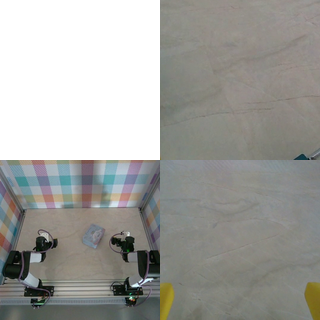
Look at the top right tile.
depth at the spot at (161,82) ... 221 millimeters
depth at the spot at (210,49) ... 235 millimeters
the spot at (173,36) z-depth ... 257 millimeters
